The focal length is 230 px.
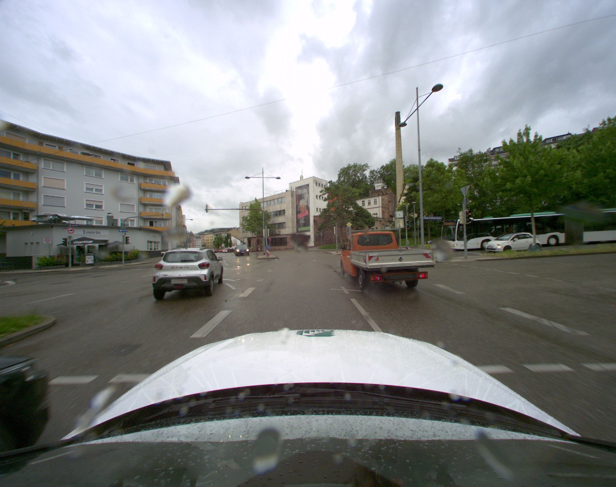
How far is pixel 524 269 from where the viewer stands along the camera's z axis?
10096 mm

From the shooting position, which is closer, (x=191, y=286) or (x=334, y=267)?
(x=191, y=286)

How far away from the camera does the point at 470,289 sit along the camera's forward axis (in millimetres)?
6944

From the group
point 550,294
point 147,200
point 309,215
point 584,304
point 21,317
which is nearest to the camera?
point 21,317

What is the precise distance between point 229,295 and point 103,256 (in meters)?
27.8

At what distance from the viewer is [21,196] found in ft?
109

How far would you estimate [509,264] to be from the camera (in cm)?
1179

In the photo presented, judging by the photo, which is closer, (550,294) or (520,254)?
(550,294)

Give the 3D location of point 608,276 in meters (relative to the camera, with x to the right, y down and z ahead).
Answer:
(10.22, 1.16, 7.96)

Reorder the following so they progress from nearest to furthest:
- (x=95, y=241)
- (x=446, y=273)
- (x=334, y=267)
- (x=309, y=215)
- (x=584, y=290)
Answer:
(x=584, y=290) < (x=446, y=273) < (x=334, y=267) < (x=95, y=241) < (x=309, y=215)

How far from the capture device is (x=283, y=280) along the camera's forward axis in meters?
9.65

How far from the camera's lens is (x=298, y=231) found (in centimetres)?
5895

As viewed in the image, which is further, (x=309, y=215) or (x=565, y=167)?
(x=309, y=215)

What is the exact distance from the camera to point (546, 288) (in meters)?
6.79

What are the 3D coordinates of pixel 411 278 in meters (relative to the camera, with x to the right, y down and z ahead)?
(2.68, 0.96, 6.22)

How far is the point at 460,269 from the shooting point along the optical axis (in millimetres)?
10754

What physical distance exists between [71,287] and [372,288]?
12.3 m

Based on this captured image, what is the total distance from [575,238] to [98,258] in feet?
155

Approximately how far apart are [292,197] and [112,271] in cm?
4555

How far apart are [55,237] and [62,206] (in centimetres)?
1720

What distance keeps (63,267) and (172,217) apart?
25.1 m

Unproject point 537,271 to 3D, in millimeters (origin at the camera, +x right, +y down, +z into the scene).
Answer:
(9101, 1182, 9308)

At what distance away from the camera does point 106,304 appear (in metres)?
6.15
